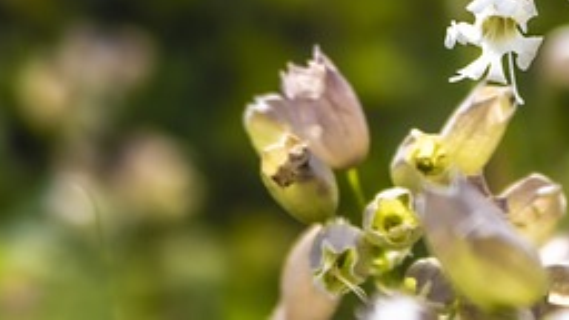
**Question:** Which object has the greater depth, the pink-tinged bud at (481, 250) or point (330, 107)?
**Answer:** Point (330, 107)

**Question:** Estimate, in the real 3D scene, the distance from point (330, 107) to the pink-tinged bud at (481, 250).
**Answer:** 47mm

